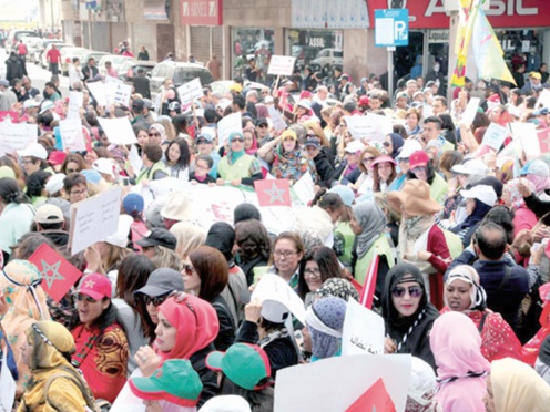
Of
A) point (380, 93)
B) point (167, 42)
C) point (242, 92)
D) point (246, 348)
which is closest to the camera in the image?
point (246, 348)

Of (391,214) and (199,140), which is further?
(199,140)

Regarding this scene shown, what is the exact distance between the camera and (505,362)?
3.90 m

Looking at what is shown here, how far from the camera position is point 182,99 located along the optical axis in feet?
47.0

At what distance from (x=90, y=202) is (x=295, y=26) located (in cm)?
2636

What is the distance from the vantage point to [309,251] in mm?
6017

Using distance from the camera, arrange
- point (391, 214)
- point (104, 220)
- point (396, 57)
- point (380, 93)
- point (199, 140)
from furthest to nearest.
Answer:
1. point (396, 57)
2. point (380, 93)
3. point (199, 140)
4. point (391, 214)
5. point (104, 220)

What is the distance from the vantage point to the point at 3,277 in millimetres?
5371

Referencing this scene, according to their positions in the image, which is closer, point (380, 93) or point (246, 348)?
point (246, 348)

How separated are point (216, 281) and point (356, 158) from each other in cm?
494

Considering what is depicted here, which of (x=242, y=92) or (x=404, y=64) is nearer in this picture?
(x=242, y=92)

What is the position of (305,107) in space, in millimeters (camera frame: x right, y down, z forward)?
(465, -1497, 14120)

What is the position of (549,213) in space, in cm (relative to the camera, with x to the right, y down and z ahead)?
(211, 6, 714)

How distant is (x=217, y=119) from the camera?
46.3ft

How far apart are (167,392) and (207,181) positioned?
5730 millimetres

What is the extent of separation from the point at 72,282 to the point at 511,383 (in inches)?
127

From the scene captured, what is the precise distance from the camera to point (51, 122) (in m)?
12.9

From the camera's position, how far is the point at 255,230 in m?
6.67

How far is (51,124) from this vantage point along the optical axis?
504 inches

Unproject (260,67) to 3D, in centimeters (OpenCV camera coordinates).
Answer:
(-56, -517, 3437)

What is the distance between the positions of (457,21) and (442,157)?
46.4 feet

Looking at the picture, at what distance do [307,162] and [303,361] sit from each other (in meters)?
5.63

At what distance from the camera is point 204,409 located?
3650 mm
